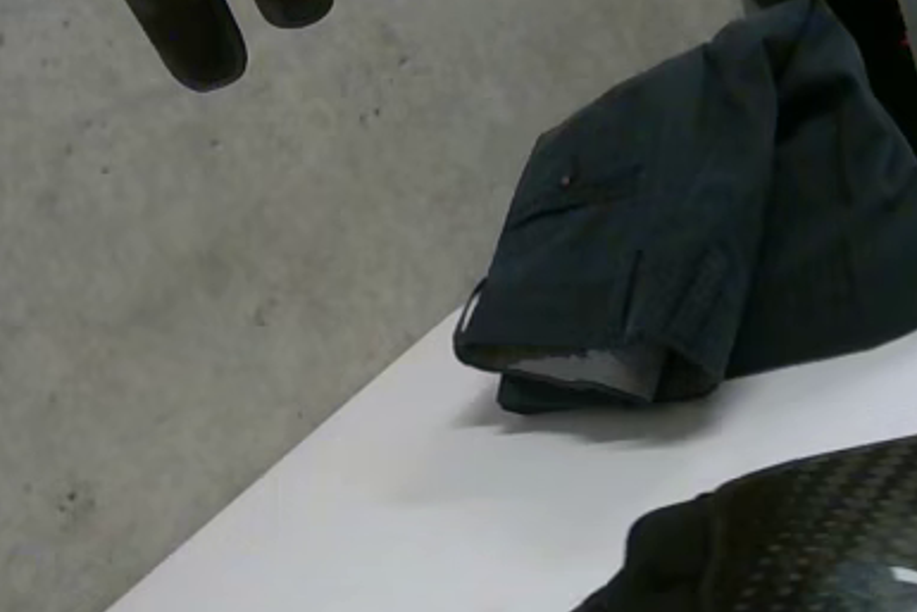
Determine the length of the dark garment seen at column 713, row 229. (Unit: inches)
approx. 12.1 inches
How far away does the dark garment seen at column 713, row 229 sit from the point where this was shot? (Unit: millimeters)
approx. 500 millimeters
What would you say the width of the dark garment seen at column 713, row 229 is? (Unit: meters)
approx. 0.195 meters
